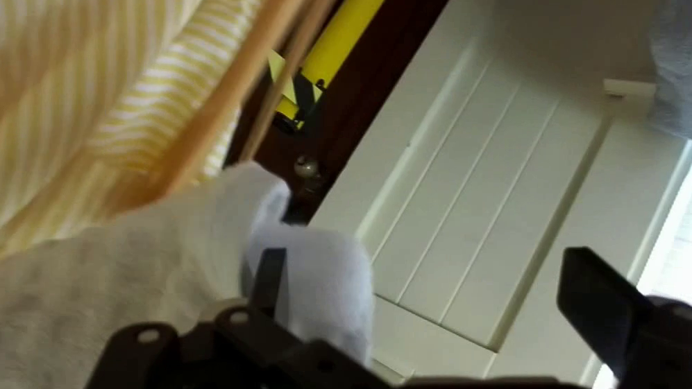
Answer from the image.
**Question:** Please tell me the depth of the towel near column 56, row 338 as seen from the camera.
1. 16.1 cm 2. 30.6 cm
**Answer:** 1.

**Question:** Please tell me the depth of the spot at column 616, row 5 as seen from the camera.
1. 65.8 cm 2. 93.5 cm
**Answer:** 2.

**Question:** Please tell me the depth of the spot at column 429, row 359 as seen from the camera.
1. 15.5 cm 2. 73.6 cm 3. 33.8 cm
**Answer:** 2.

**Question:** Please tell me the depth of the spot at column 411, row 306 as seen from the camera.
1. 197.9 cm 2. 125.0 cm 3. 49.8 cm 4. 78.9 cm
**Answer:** 4.

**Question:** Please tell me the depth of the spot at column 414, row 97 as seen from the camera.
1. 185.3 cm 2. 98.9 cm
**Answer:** 2.

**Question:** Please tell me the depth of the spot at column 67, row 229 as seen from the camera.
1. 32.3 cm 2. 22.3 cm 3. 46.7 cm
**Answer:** 2.

